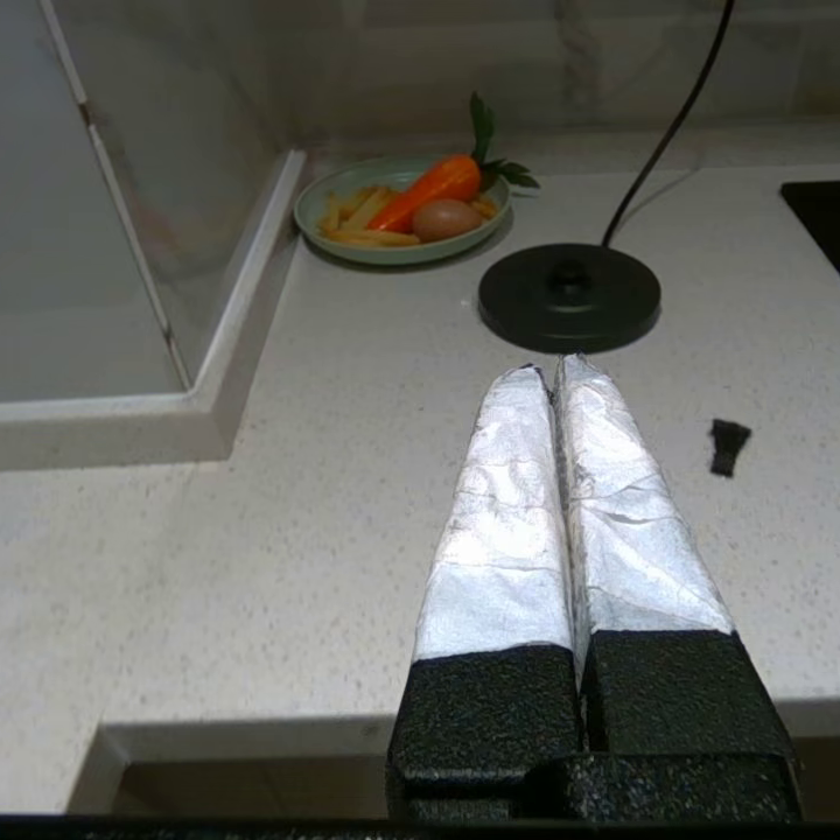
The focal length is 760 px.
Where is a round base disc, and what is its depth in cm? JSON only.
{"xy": [569, 295], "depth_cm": 58.7}
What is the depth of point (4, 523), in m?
0.46
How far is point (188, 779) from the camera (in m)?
0.40
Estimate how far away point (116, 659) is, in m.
0.38
